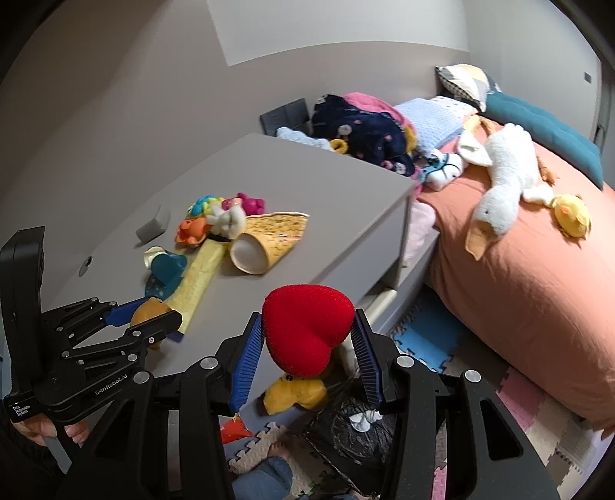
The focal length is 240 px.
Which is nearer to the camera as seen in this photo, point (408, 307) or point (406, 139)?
point (406, 139)

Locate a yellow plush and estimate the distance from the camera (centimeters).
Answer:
[296,392], 76.3 centimeters

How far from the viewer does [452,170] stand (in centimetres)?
67.8

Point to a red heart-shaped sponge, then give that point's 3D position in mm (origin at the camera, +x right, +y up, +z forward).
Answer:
[308,327], at (0, -32, 106)

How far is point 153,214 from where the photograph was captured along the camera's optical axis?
0.439m

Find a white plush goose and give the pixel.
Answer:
(504, 181)

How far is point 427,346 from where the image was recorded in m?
0.838

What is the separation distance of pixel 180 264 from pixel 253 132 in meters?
0.480

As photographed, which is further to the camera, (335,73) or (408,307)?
(408,307)

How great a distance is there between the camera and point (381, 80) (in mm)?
806

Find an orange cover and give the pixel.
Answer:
[519, 277]

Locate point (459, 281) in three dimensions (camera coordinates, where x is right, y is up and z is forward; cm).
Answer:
(51.9, -7.8, 68.2)

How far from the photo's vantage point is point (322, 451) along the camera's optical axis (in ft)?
1.686

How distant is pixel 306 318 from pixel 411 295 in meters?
0.812

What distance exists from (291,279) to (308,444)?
2.584 feet

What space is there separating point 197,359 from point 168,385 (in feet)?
0.601

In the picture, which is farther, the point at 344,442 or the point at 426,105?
the point at 426,105

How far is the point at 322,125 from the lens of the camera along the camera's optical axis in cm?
61.8

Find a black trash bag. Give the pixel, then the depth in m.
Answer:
[354, 427], 0.677 m

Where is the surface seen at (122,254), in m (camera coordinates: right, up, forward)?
(-0.382, 0.009, 0.378)

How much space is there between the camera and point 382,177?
347 mm

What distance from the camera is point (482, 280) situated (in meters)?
0.597
